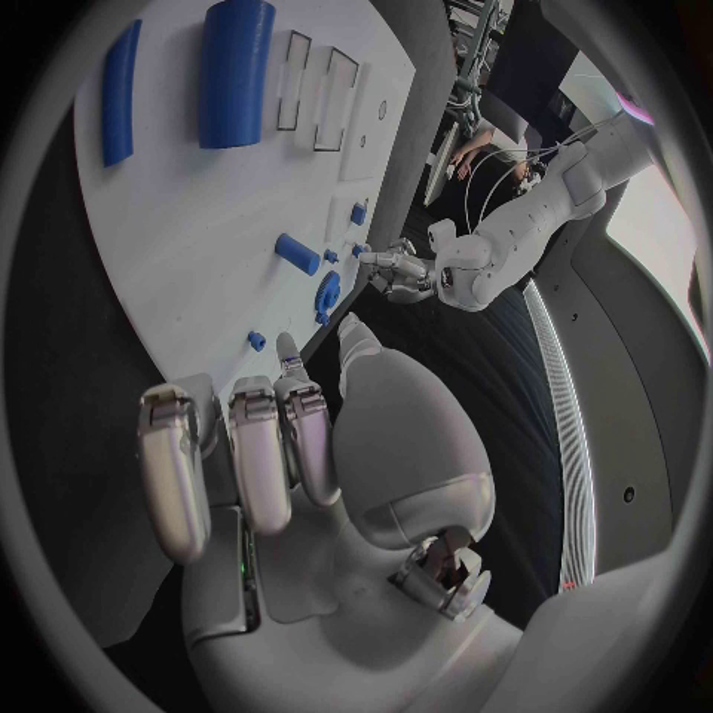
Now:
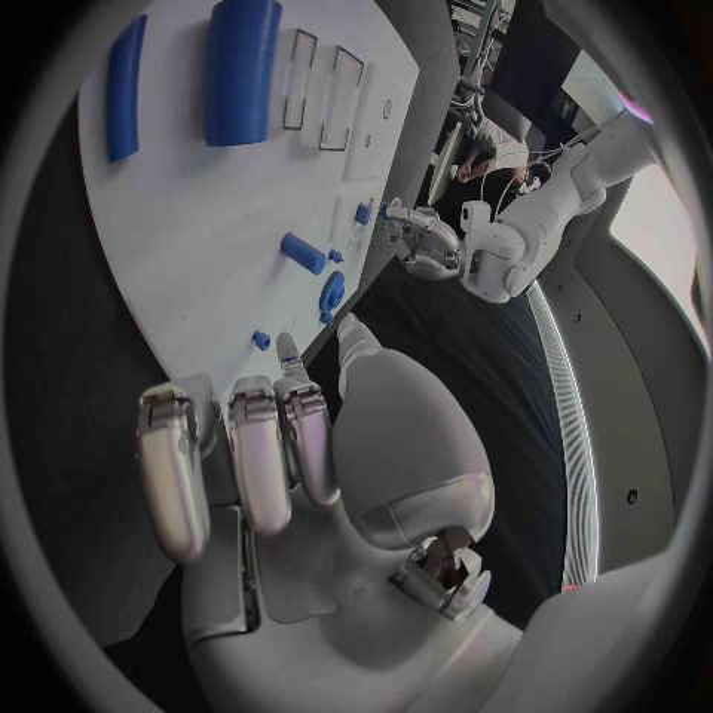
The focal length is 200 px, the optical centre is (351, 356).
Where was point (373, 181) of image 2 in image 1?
[369, 182]
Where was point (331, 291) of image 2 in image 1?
[327, 291]
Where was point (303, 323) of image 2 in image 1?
[299, 323]
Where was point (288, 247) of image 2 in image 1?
[283, 248]
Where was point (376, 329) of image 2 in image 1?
[374, 328]
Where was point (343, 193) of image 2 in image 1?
[338, 194]
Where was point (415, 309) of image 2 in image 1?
[412, 309]
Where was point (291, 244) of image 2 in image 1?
[286, 245]
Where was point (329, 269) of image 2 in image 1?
[324, 270]
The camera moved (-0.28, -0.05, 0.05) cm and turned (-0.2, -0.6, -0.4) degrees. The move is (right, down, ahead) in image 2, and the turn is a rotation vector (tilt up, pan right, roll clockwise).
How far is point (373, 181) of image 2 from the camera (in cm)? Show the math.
Same point in image 1: (369, 182)
Lens distortion: too large to triangulate
Estimated depth ≈ 25.5 cm
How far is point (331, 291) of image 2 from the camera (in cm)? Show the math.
Same point in image 1: (327, 291)
Lens distortion: too large to triangulate
Estimated depth ≈ 30.5 cm
